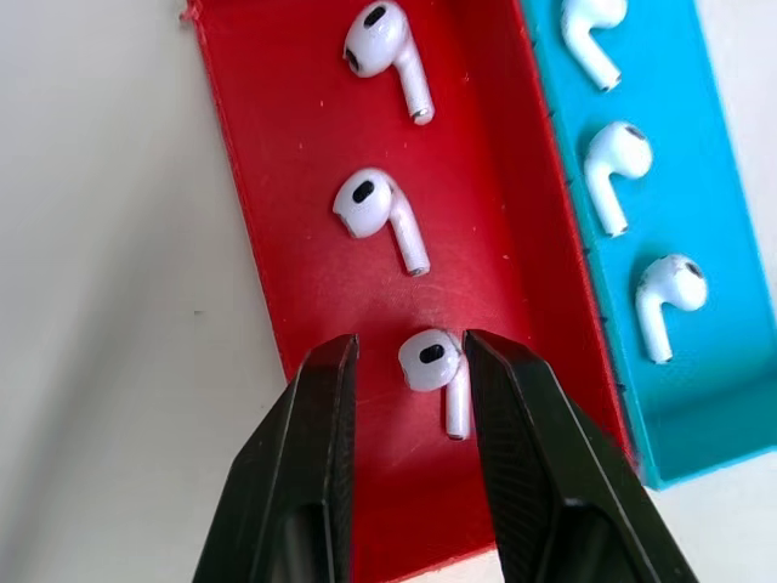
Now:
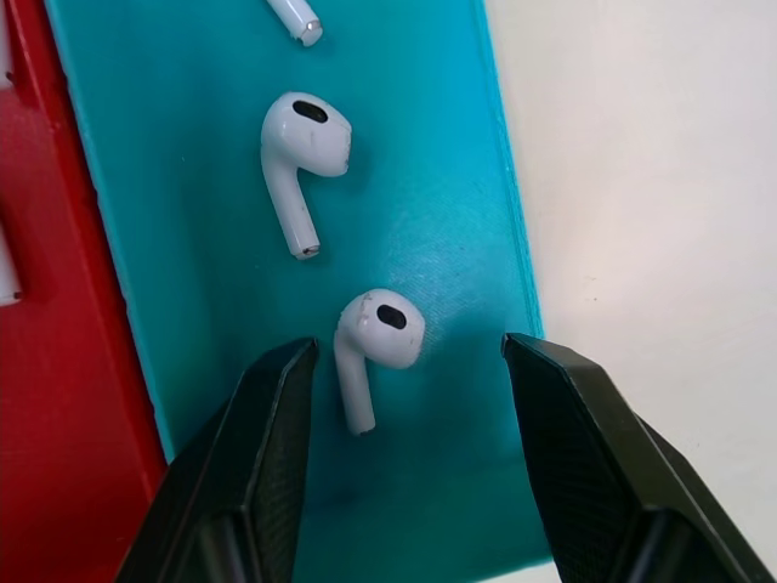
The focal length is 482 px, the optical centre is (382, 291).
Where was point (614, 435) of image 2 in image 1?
on the gripper
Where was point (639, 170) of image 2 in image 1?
out of view
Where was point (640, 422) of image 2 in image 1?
on the gripper
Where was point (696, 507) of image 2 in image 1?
on the gripper
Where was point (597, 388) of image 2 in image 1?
on the gripper
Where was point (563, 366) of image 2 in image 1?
on the gripper
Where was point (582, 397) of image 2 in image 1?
on the gripper
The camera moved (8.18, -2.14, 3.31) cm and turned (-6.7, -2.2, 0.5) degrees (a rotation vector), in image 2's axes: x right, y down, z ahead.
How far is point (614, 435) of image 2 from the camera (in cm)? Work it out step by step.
Same point in image 1: it moves with the camera, so can't triangulate
Depth ≈ 6.4 cm
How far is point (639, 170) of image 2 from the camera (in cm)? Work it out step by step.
Same point in image 1: out of view, so can't triangulate
Depth ≈ 11.5 cm
